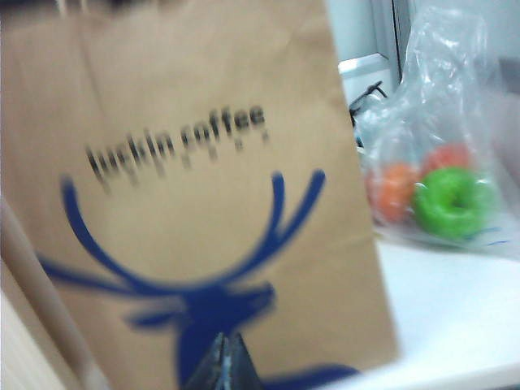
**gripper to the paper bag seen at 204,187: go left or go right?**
Pretty sure it's left.

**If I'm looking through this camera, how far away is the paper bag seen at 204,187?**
The camera is 23 centimetres from the paper bag seen at 204,187.

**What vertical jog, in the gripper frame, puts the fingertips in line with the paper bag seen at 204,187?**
The gripper's vertical error to the paper bag seen at 204,187, expressed in its own frame, is 3 centimetres down.

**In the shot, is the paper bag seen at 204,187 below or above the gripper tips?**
The paper bag seen at 204,187 appears above the gripper tips in the shot.

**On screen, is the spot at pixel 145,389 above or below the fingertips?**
In the image, the spot at pixel 145,389 is below the fingertips.

